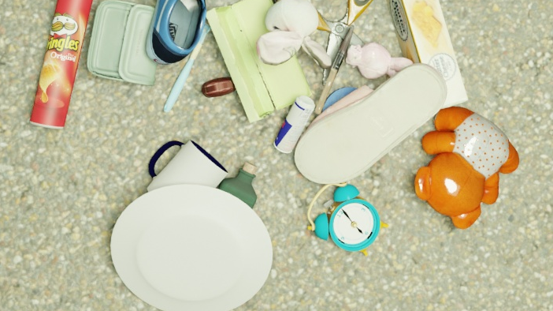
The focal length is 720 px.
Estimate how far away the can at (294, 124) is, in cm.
113.5
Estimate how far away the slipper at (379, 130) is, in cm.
112.2
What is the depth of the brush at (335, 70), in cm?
114.1
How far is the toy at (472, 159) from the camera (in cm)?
116.8
